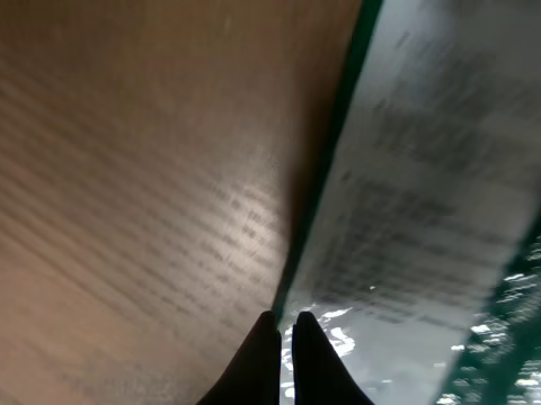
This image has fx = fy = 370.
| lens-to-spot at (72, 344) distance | 14 centimetres |
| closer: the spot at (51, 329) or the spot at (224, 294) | the spot at (224, 294) |
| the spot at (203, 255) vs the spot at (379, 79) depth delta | 3 centimetres |
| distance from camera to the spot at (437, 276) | 10 centimetres |
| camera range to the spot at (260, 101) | 10 centimetres |
